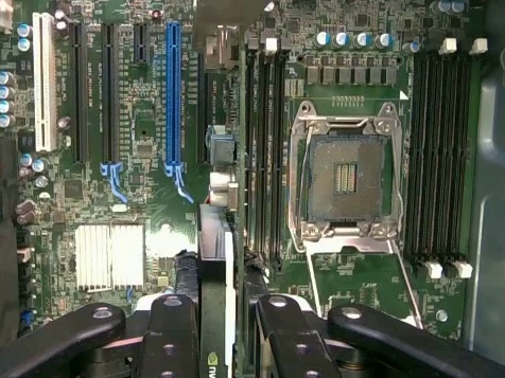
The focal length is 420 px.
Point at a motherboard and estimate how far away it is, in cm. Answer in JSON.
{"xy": [112, 100], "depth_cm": 27.0}
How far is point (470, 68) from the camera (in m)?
0.274
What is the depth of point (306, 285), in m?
0.285
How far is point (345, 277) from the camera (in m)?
0.289
